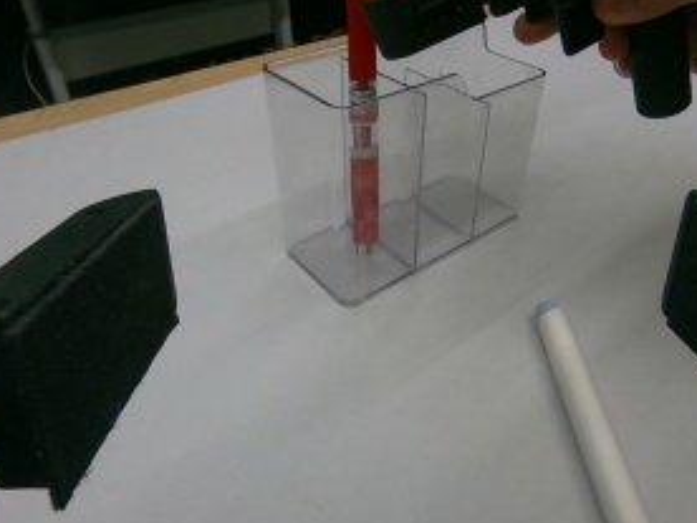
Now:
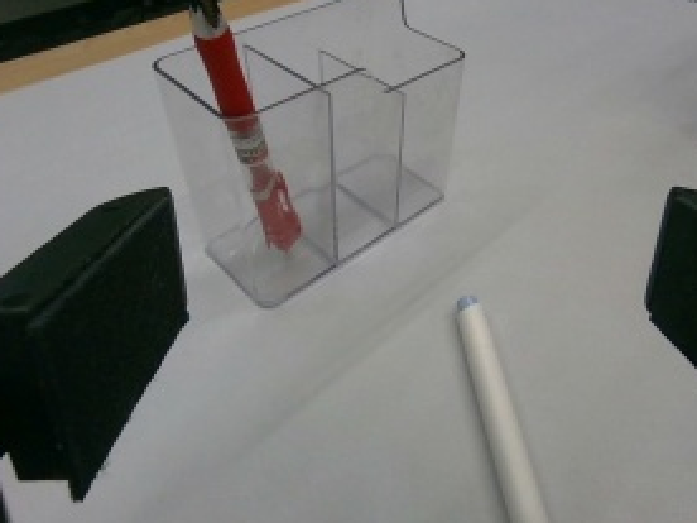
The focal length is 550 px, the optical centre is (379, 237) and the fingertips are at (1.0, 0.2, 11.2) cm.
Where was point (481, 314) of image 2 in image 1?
[562, 318]
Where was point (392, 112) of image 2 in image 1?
[477, 122]
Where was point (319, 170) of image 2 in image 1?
[404, 182]
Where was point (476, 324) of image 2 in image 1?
[557, 327]
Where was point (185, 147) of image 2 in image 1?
[283, 148]
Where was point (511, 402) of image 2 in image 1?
[598, 400]
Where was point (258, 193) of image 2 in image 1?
[359, 186]
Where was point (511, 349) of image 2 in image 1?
[593, 355]
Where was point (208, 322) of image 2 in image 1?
[288, 317]
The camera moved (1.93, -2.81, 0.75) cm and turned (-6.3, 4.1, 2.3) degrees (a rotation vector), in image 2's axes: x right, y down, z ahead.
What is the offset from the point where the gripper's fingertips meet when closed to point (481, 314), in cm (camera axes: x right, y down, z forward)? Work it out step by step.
In image 1: (562, 318)
Lens distortion: small
With the camera's turn undone = (562, 318) rotated by (6.3, -4.1, -2.3) degrees = (520, 250)
Disparity in y = 250 - 314 = -64 px
Pixels from centre = 250 - 237 = 13 px
Depth = (focal length × move down - pixels from centre × move ahead) / disparity = (550 × (-2.81) - 13 × 0.75) / (-64) = (-1545.5 - 9.75) / (-64) = -1555.25 / (-64) = 24.3 cm
Right of the camera = (x - centre x) × depth / focal length = (481 - 379) × 24.3 / 550 = 4.5 cm
Down from the camera = (y - centre y) × depth / focal length = (314 - 237) × 24.3 / 550 = 3.4 cm
From the fingertips = (right, down, depth) - fingertips = (4.5, 3.4, 24.3) - (1.0, 0.2, 11.2) = (3.5, 3.2, 13.1) cm
Between the fingers? no
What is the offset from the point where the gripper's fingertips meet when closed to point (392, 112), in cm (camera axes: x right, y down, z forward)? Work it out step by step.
In image 1: (477, 122)
Lens distortion: small
With the camera's turn undone = (477, 122) rotated by (6.3, -4.1, -2.3) degrees = (433, 55)
Disparity in y = 55 - 112 = -57 px
Pixels from centre = 55 - 237 = -182 px
Depth = (focal length × move down - pixels from centre × move ahead) / disparity = (550 × (-2.81) - (-182) × 0.75) / (-57) = (-1545.5 - (-136.5)) / (-57) = -1409 / (-57) = 24.7 cm
Right of the camera = (x - centre x) × depth / focal length = (392 - 379) × 24.7 / 550 = 0.6 cm
Down from the camera = (y - centre y) × depth / focal length = (112 - 237) × 24.7 / 550 = -5.6 cm
From the fingertips = (right, down, depth) - fingertips = (0.6, -5.6, 24.7) - (1.0, 0.2, 11.2) = (-0.4, -5.8, 13.5) cm
Between the fingers? no
